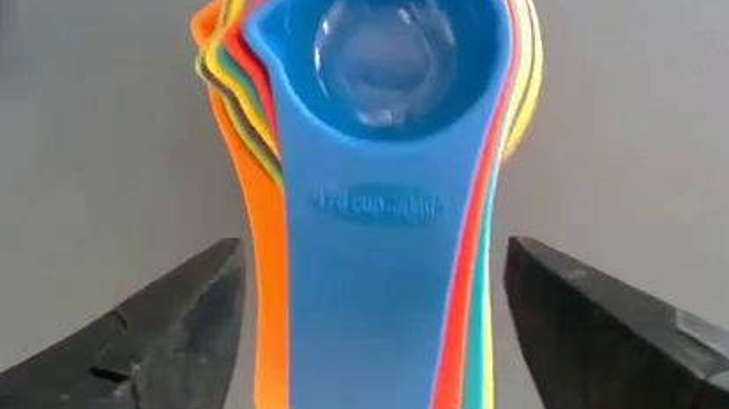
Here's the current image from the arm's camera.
Pixel (57, 358) has a depth from the camera of 6.4 centimeters.
Pixel (136, 163) is at a depth of 21.0 centimeters.
Pixel (0, 244) lies at roughly 21.0 centimeters from the camera.
Along the camera's viewing axis, pixel (592, 138) is 20.6 centimeters out.
Seen from the camera, pixel (9, 44) lies at a depth of 21.5 centimeters.
In this image, the depth of pixel (390, 388) is roughly 11.2 centimeters.
The distance between the lens and pixel (701, 113) is 20.5 centimeters.
